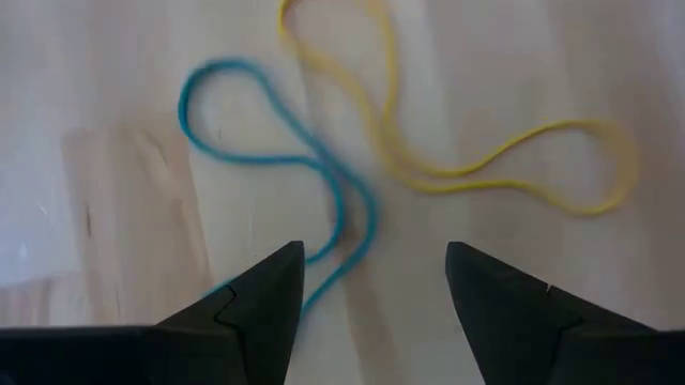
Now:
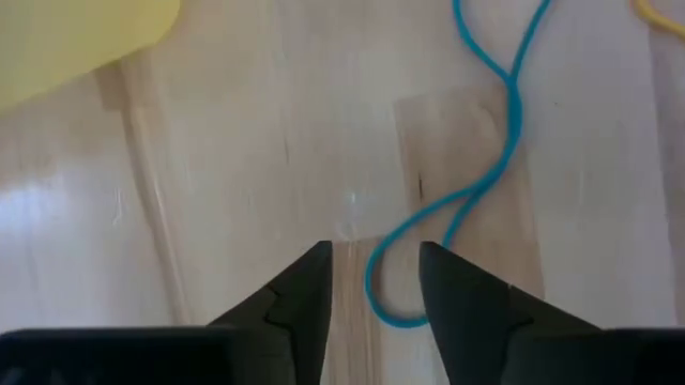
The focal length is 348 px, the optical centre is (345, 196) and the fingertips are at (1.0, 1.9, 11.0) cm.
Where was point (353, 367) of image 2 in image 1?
out of view
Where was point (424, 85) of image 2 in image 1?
[94, 118]
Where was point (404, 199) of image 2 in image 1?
[71, 239]
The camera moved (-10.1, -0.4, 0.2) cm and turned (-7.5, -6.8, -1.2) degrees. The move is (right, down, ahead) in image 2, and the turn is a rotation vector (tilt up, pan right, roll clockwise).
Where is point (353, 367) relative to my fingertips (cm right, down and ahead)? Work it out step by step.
In image 1: out of view, so can't triangulate
Depth: about 13.5 cm
Right of the camera = (x - centre x) * depth / focal length = (353 - 345) * 13.5 / 348 = 0.3 cm
Down from the camera = (y - centre y) * depth / focal length = (367 - 196) * 13.5 / 348 = 6.6 cm
From the fingertips = (right, down, depth) - fingertips = (0.3, 6.6, 13.5) - (1.0, 1.9, 11.0) = (-0.7, 4.7, 2.5) cm
If I closed now, would that point be between the fingertips? no
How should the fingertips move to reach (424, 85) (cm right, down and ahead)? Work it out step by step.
In image 1: (94, 118)
Lens distortion: small
Without the rotation = (94, 118) rotated by (7.5, 6.8, 1.2) degrees = (146, 72)
Shift in x = 146 - 424 = -278 px
Pixels from centre = 146 - 345 = -199 px
Depth = (focal length * move right - pixels from centre * move ahead) / shift = (348 * (-10.1) - (-199) * 0.2) / (-278) = (-3514.8 - (-39.8)) / (-278) = -3475 / (-278) = 12.5 cm
Right of the camera = (x - centre x) * depth / focal length = (424 - 345) * 12.5 / 348 = 2.8 cm
Down from the camera = (y - centre y) * depth / focal length = (85 - 196) * 12.5 / 348 = -4.0 cm
From the fingertips = (right, down, depth) - fingertips = (2.8, -4.0, 12.5) - (1.0, 1.9, 11.0) = (1.8, -5.9, 1.5) cm
If I closed now, would that point be between the fingertips? no
